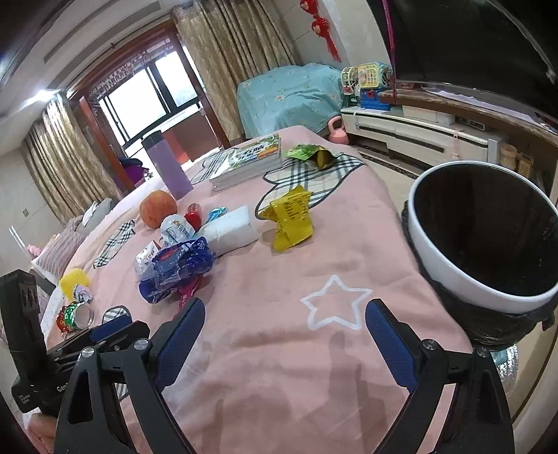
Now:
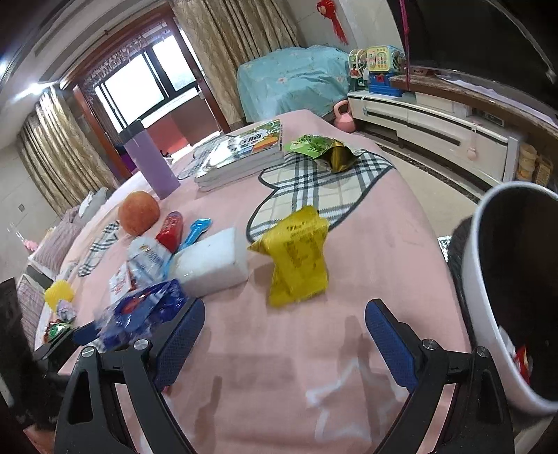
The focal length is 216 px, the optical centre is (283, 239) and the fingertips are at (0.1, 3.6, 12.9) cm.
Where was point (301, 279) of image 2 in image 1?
[295, 228]
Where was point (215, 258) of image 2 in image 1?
[234, 223]
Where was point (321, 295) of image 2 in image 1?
[309, 239]
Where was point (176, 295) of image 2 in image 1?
[202, 248]
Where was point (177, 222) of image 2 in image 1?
[198, 209]
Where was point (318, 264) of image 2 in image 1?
[306, 217]
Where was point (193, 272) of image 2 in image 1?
[217, 233]
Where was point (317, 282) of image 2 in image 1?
[306, 231]
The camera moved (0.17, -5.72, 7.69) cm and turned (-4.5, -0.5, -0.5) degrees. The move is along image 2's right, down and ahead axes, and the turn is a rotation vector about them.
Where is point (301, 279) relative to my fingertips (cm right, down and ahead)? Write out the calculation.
Same point in image 1: (295, 228)
Lens distortion: small
Without the rotation = (295, 228) rotated by (4.5, 0.5, 0.5) degrees = (297, 211)
Disparity in y = 211 − 279 = -68 px
Pixels from centre = 211 − 239 = -28 px
Depth = (focal length × move down − pixels from centre × move ahead) ÷ disparity = (216 × (-5.72) − (-28) × 7.69) ÷ (-68) = (-1235.52 − (-215.32)) ÷ (-68) = -1020.2 ÷ (-68) = 15.0 cm
Right of the camera = (x − centre x) × depth ÷ focal length = (301 − 283) × 15.0 ÷ 216 = 1.2 cm
Down from the camera = (y − centre y) × depth ÷ focal length = (279 − 239) × 15.0 ÷ 216 = 2.8 cm
From the fingertips = (right, down, depth) − fingertips = (1.2, 2.8, 15.0) − (0.1, 3.6, 12.9) = (1.1, -0.8, 2.1) cm
Between the fingers? no
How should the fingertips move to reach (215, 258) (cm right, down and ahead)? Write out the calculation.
Same point in image 1: (234, 223)
Lens distortion: small
Without the rotation = (234, 223) rotated by (4.5, 0.5, 0.5) degrees = (236, 205)
Disparity in y = 205 − 258 = -53 px
Pixels from centre = 205 − 239 = -34 px
Depth = (focal length × move down − pixels from centre × move ahead) ÷ disparity = (216 × (-5.72) − (-34) × 7.69) ÷ (-53) = (-1235.52 − (-261.46)) ÷ (-53) = -974.06 ÷ (-53) = 18.4 cm
Right of the camera ≈ -6.1 cm
Down from the camera ≈ 1.7 cm
From the fingertips = (right, down, depth) − fingertips = (-6.1, 1.7, 18.4) − (0.1, 3.6, 12.9) = (-6.2, -1.9, 5.5) cm
Between the fingers? no
